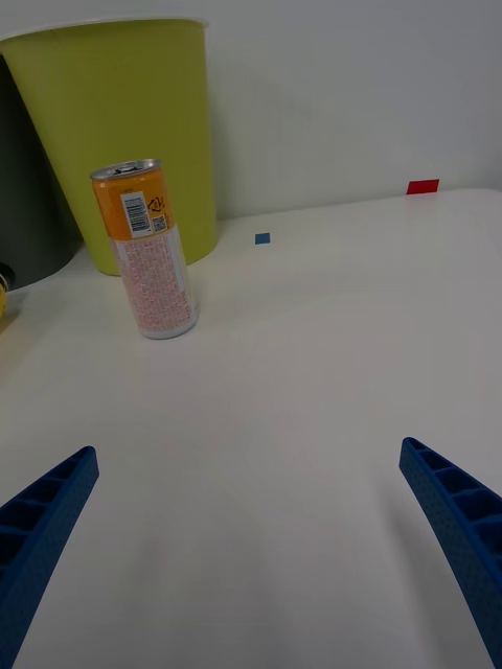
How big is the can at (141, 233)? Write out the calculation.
Physical size ≈ 13.6 cm
Opposite edges: (124, 163), (168, 336)
Apparent size = √((168 − 124)² + (336 − 163)²) = 179 px
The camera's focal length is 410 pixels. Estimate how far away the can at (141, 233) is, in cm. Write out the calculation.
Depth = focal length × physical size / apparent size = 410 × 13.6 / 179 = 31.2 cm
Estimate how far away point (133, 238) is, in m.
0.292
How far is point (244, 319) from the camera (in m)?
0.356
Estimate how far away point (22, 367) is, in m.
0.335
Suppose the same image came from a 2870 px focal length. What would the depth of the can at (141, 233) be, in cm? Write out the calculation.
Depth = focal length × physical size / apparent size = 2870 × 13.6 / 179 = 218.1 cm
